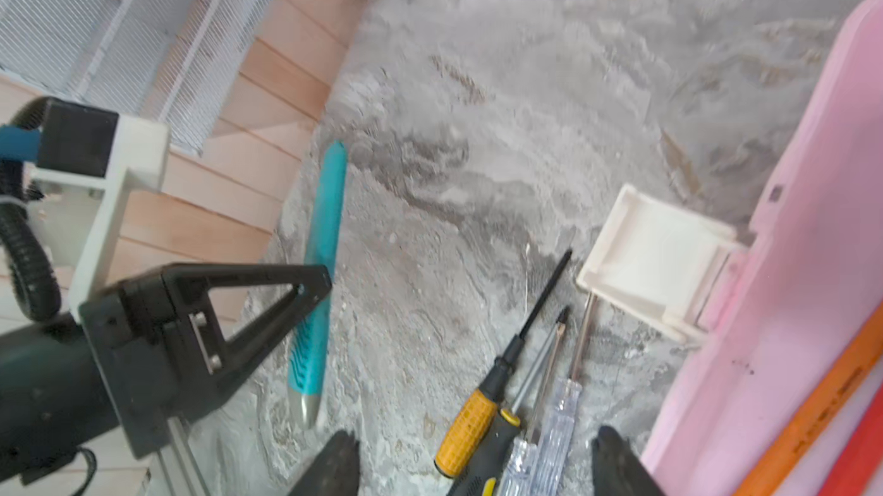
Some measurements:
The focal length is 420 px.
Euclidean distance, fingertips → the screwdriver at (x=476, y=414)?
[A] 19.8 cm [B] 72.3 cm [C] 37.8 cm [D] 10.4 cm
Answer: [A] 19.8 cm
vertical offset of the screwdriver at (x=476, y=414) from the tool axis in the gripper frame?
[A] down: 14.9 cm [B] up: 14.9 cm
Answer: [A] down: 14.9 cm
